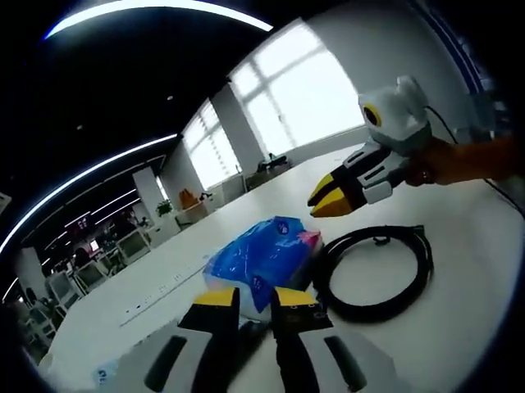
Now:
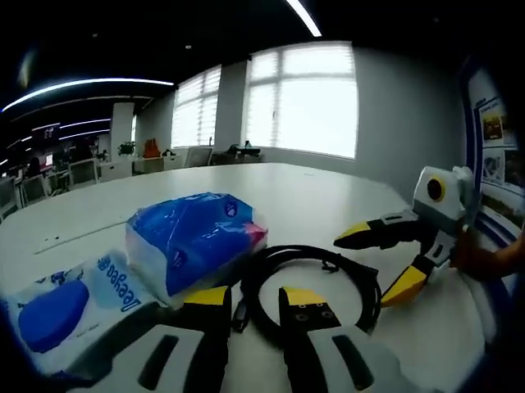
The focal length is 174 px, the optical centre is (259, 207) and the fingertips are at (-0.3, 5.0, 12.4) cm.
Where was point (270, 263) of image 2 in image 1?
[332, 257]
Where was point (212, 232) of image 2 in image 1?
[275, 252]
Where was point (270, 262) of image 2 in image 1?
[332, 256]
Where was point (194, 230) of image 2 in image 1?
[261, 256]
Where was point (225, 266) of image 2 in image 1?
[295, 274]
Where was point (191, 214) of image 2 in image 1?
[254, 245]
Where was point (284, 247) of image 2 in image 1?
[338, 240]
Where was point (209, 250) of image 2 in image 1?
[279, 267]
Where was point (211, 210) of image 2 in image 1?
[267, 235]
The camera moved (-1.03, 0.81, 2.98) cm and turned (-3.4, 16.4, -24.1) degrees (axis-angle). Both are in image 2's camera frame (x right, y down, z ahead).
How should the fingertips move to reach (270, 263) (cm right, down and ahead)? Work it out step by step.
Same point in image 1: (332, 257)
Lens distortion: too large to triangulate
Depth by eye ≈ 17.8 cm
Right of the camera ≈ 1.1 cm
Down from the camera ≈ 5.9 cm
Offset = (right, down, depth) - fingertips = (1.1, 5.9, 17.8) - (-0.3, 5.0, 12.4) = (1.4, 0.9, 5.4) cm
Would the fingertips close on that exact spot? no
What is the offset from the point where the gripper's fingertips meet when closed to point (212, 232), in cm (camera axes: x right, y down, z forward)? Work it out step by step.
Same point in image 1: (275, 252)
Lens distortion: small
Corrected for the turn = (275, 252) rotated by (3.4, -16.4, 24.1) degrees = (208, 235)
Parallax in x = 208 - 212 = -4 px, too small to triangulate
Depth by eye ≈ 16.0 cm
Right of the camera ≈ -4.5 cm
Down from the camera ≈ 2.4 cm
Offset = (right, down, depth) - fingertips = (-4.5, 2.4, 16.0) - (-0.3, 5.0, 12.4) = (-4.2, -2.6, 3.6) cm
Would the fingertips close on that exact spot? no
